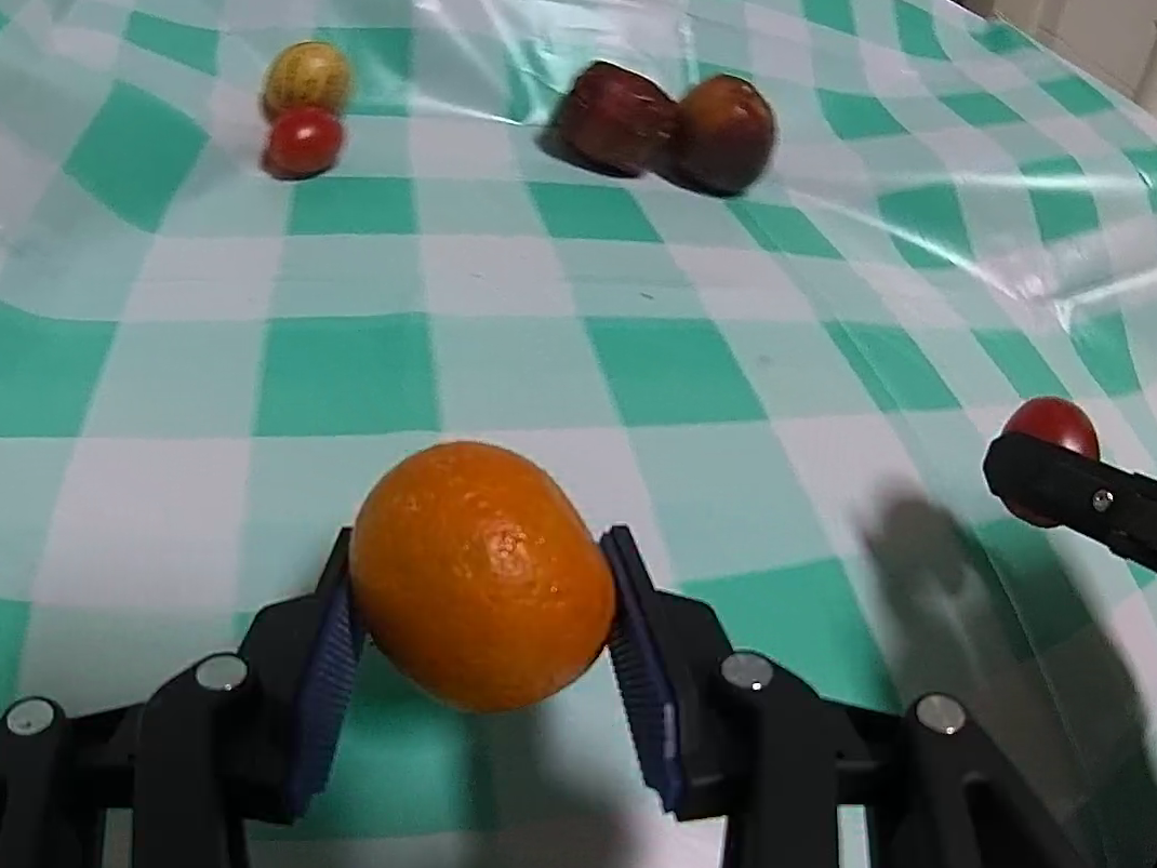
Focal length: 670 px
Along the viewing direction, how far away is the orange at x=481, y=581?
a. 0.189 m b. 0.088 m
b. 0.088 m
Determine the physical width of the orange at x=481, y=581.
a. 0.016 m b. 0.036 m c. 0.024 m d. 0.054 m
b. 0.036 m
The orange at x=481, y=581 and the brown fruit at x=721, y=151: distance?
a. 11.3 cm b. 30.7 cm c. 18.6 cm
b. 30.7 cm
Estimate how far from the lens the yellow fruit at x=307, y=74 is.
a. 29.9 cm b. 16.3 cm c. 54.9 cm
a. 29.9 cm
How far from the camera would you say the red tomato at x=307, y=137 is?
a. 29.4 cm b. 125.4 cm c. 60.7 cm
a. 29.4 cm
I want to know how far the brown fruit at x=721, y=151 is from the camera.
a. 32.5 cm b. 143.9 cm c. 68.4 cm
a. 32.5 cm
